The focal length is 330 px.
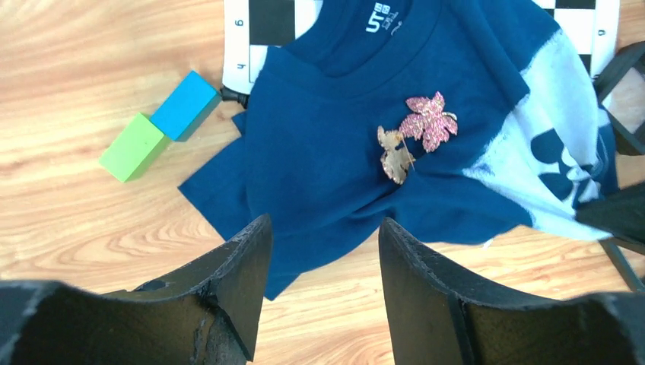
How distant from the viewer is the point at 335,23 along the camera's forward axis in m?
0.258

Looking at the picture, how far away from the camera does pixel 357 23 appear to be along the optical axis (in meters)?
0.255

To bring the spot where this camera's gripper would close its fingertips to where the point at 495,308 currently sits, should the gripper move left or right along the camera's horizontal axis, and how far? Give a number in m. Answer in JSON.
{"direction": "right", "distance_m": 0.026}

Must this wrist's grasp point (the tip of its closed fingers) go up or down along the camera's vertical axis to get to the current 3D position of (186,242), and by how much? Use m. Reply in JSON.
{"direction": "down", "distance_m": 0.031}

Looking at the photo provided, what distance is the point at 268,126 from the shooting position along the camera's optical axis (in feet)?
0.844

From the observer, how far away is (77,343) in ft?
0.121

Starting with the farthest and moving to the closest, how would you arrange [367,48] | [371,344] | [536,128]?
[371,344]
[367,48]
[536,128]

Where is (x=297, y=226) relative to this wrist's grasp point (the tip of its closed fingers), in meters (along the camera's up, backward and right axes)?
(-0.014, -0.108, -0.023)

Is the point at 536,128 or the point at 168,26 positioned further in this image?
the point at 168,26

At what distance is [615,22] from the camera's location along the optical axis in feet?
0.930

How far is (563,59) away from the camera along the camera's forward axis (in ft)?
0.736

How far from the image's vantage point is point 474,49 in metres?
0.234

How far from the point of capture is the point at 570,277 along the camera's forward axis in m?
0.308

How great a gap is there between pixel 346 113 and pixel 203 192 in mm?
135

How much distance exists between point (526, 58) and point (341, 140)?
0.463ft

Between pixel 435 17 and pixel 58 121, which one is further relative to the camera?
pixel 58 121

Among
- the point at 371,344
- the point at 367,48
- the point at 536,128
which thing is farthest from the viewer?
the point at 371,344

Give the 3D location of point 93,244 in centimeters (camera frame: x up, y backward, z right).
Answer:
(-5.0, -27.5, -19.9)

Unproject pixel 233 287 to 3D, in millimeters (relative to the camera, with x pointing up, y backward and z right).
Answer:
(-27, -86, -25)

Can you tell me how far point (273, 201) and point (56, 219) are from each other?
184mm

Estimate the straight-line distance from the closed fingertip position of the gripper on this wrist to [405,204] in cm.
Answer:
10.5

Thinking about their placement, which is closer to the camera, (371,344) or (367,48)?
(367,48)

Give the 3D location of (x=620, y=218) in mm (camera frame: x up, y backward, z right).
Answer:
(-22, -219, 197)

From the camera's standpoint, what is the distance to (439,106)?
241 mm

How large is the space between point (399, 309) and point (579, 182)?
0.677ft

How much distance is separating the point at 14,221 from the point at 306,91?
0.868ft

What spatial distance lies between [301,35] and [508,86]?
16.0 centimetres
